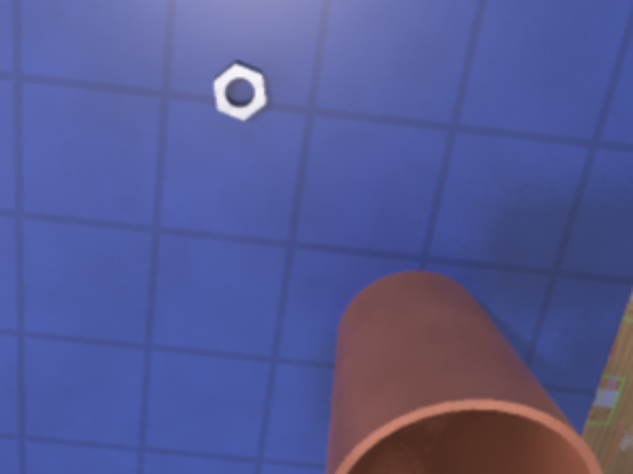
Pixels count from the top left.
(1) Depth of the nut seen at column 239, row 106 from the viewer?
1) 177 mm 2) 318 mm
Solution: 2) 318 mm
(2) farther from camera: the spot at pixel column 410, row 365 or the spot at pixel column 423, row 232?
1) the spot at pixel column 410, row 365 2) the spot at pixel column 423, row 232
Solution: 2) the spot at pixel column 423, row 232
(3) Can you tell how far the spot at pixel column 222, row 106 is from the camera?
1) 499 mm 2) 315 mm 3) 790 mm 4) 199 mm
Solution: 2) 315 mm
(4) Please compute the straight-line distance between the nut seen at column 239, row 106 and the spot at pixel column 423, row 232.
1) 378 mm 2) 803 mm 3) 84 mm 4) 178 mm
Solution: 3) 84 mm
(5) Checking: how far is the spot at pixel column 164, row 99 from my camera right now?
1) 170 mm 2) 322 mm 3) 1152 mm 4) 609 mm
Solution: 2) 322 mm
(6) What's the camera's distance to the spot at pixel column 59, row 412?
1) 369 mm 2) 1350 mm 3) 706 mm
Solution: 1) 369 mm
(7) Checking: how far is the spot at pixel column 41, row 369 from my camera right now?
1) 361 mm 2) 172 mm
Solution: 1) 361 mm
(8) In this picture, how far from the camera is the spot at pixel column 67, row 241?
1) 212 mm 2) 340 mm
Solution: 2) 340 mm
